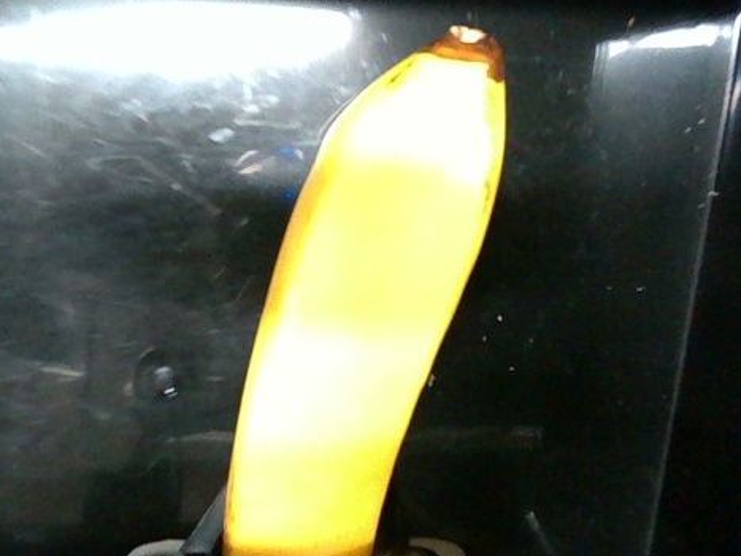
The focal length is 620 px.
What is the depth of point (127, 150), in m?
0.155
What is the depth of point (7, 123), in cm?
15.1
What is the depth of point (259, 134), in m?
0.156
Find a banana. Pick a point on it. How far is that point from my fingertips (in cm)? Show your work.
Where the fingertips would meet: at (309, 514), depth: about 16.4 cm
Banana: at (391, 218), depth: about 11.3 cm
Ahead = object depth - fingertip depth = 11.3 - 16.4 = -5.1 cm
Right of the fingertips: about 1.8 cm
Down from the fingertips: about -7.4 cm
Straight-line distance = sqrt(ahead^2 + right^2 + down^2) = sqrt((-5.1)^2 + 1.8^2 + (-7.4)^2) = 9.2 cm
